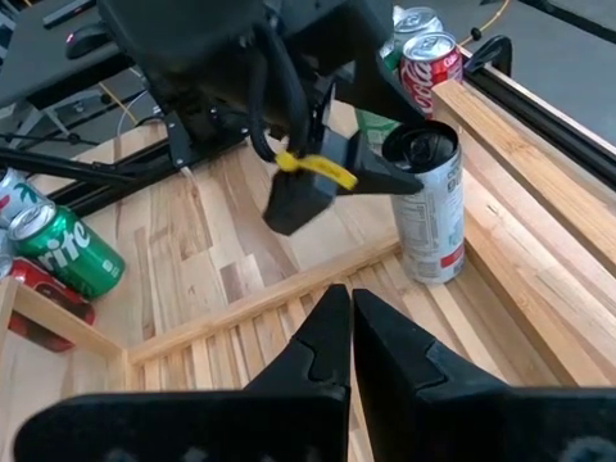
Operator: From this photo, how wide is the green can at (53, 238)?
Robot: about 6.3 centimeters
